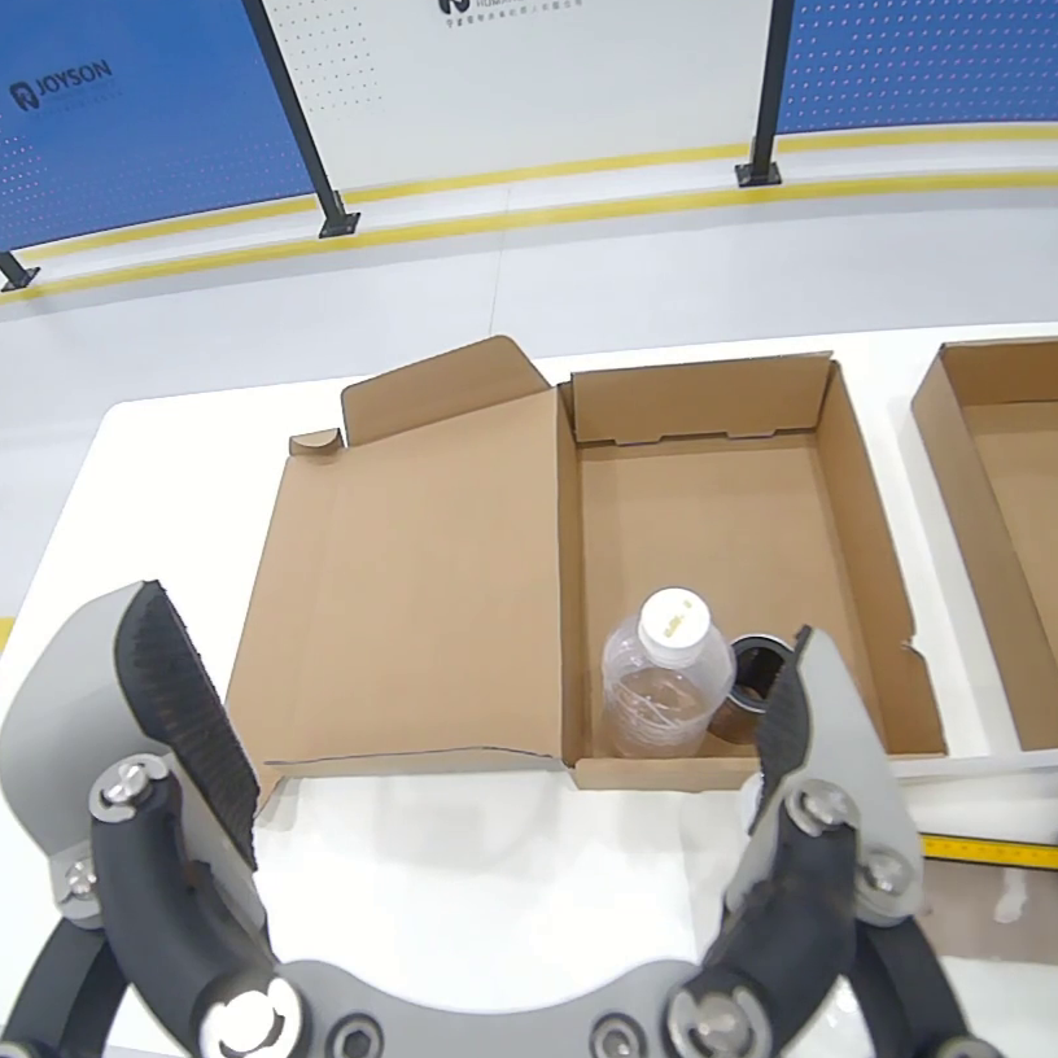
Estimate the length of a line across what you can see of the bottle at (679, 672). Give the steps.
Actual size ~ 6.8 cm
Edges: (602, 672), (733, 672)
Apparent size = 733 - 602 = 131 px
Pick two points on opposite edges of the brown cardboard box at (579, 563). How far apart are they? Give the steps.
Actual size ~ 49.1 cm
Edges: (262, 561), (896, 565)
Apparent size = sqrt((896 - 262)**2 + (565 - 561)**2) = 634 px
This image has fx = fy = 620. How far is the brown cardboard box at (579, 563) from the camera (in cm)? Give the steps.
Depth = focal length * actual size / apparent size = 620 * 49.1 / 634 = 48.0 cm
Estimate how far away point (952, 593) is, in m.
0.444
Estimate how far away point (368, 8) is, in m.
1.705
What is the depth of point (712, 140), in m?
2.003
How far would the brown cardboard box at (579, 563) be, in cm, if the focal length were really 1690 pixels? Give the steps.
Depth = focal length * actual size / apparent size = 1690 * 49.1 / 634 = 130.9 cm
